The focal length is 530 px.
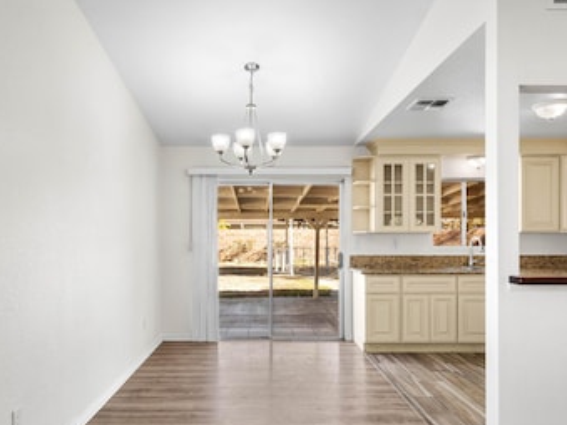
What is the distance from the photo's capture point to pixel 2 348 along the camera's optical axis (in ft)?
7.81

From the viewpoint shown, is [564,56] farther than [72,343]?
No

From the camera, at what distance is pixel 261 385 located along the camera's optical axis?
4451 mm

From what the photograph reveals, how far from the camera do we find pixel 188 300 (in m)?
6.48

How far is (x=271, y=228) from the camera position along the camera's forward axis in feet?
21.6

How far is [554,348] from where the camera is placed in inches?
105

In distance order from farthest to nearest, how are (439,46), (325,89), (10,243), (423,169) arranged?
(423,169) > (325,89) > (439,46) > (10,243)

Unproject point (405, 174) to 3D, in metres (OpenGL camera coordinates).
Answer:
(1.42, 0.43, -6.26)

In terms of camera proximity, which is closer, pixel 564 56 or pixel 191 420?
pixel 564 56

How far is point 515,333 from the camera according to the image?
266cm

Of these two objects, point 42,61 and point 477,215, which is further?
point 477,215

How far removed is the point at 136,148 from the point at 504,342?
3.84m

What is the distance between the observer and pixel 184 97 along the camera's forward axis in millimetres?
5197

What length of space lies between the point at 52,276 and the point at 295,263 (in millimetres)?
4811

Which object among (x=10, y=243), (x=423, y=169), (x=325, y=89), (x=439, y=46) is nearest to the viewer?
(x=10, y=243)

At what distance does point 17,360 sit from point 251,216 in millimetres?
4603

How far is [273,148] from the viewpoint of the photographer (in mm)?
4473

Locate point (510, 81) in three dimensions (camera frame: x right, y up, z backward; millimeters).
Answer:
(1136, 655, -2734)

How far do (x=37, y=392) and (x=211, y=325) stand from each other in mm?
3698

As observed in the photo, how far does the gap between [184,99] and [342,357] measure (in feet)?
10.2

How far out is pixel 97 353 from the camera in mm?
3824

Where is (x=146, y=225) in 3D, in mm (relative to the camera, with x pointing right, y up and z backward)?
(-1493, -141, -5653)

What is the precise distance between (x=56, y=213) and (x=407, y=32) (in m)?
2.84
